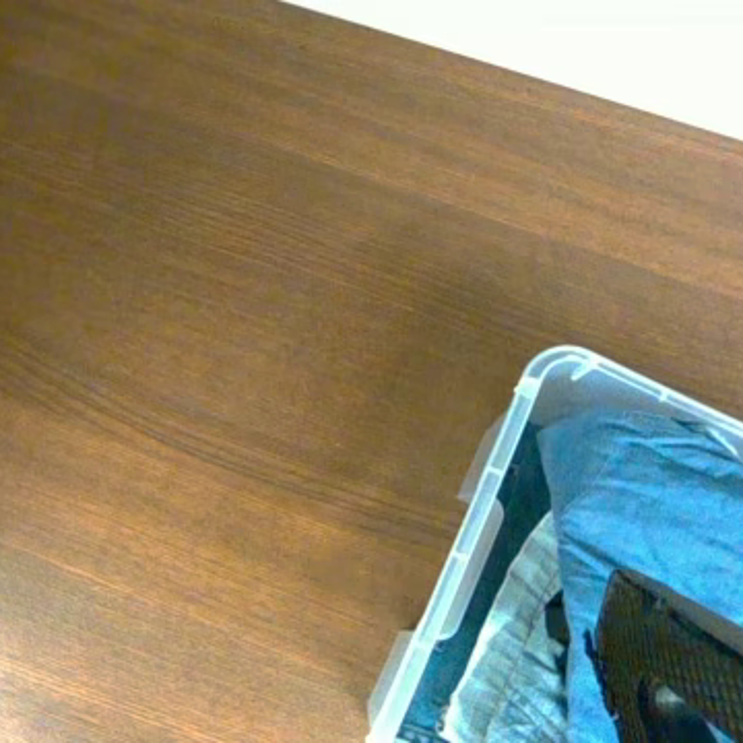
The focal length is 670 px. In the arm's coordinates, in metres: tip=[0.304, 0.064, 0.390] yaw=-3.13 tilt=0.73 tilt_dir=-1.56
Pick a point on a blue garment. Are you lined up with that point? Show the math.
Blue garment: at (669, 512)
Where the gripper would land, going straight down: (278, 574)
Gap right in the picture ≈ 0.199 m
Gap up in the picture ≈ 0.034 m
Picture right, in the arm's axes = (cos(yaw), sin(yaw)) = (cos(-3.13), sin(-3.13)) = (-1.000, -0.012)
Picture up, in the arm's axes = (-sin(yaw), cos(yaw)) = (0.012, -1.000)
Move = gap right × picture right + gap up × picture up = 0.199 × (-1.000, -0.012) + 0.034 × (0.012, -1.000) = (-0.199, -0.036) m
Target = tip + move = (0.304, 0.064) + (-0.199, -0.036) = (0.105, 0.028) m
Length of the move = √((-0.199)² + (-0.036)²) = 0.202 m
Lined up (within 0.02 m)? 0.202 ≥ 0.02, so no
